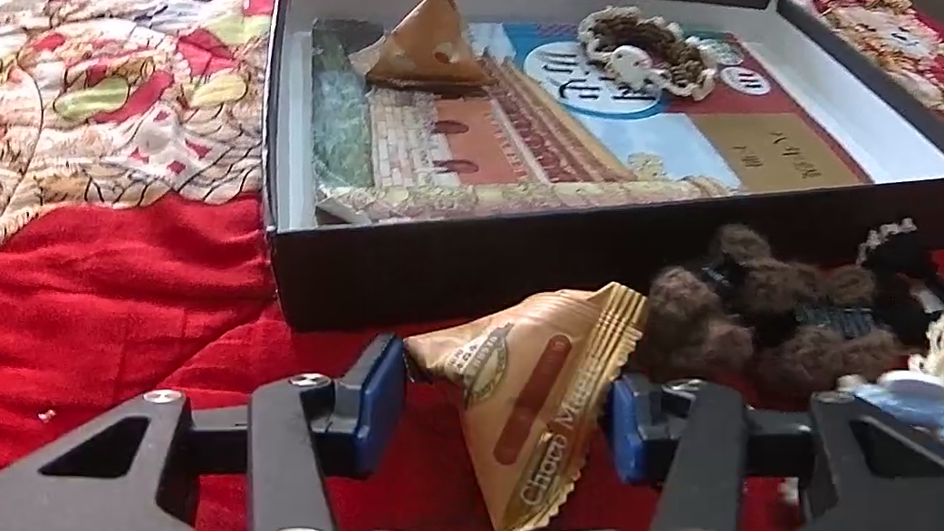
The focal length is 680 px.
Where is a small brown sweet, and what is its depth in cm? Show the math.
Pixel: (426, 53)
Edges: (396, 25), (470, 88)
Apparent size = √((470 − 396)² + (88 − 25)²) = 97 px
True size ≈ 4.5 cm
Depth = focal length × true size / apparent size = 680 × 4.5 / 97 = 31.5 cm
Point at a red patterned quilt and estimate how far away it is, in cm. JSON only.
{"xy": [24, 225], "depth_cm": 21.0}
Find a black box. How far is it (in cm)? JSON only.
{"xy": [411, 270], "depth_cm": 19.0}
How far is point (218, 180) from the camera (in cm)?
24.8
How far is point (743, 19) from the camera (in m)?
0.42
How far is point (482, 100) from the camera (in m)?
0.31
